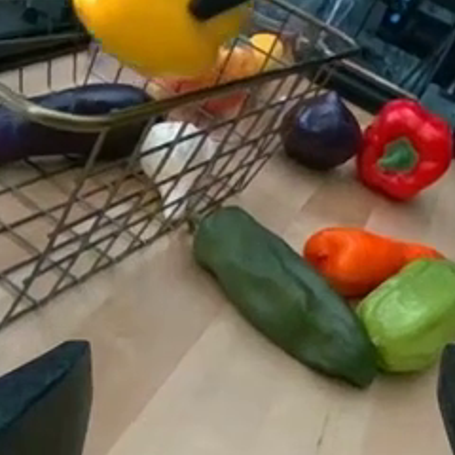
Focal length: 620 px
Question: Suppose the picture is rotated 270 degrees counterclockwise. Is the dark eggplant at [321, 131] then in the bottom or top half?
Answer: bottom

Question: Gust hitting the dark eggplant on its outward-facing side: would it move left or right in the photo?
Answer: left

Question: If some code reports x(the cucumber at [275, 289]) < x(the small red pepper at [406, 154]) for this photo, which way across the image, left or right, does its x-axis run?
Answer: right

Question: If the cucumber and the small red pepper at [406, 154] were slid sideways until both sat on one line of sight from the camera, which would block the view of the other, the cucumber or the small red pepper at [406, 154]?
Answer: the cucumber

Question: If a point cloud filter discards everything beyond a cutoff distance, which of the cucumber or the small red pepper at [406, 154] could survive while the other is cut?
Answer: the cucumber

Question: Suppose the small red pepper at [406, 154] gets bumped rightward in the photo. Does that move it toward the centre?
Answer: no

